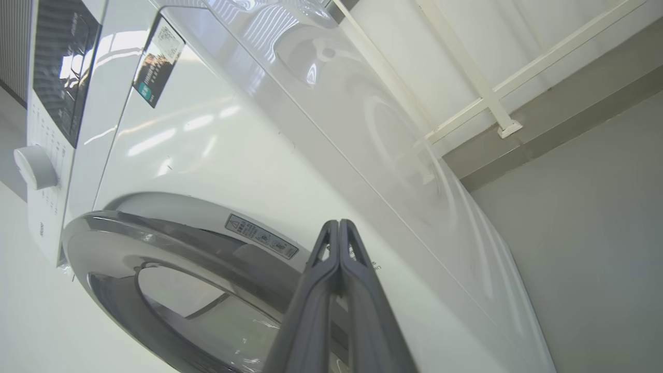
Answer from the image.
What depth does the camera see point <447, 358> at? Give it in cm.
about 23.1 centimeters
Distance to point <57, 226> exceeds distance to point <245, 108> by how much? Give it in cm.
about 15.7 centimeters
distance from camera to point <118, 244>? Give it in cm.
about 20.1 centimeters
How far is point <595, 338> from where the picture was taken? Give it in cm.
about 37.4 centimeters
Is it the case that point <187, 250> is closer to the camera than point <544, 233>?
yes
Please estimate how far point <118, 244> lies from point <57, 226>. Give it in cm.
about 22.2 centimeters
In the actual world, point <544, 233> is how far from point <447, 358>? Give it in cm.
about 50.5 centimeters
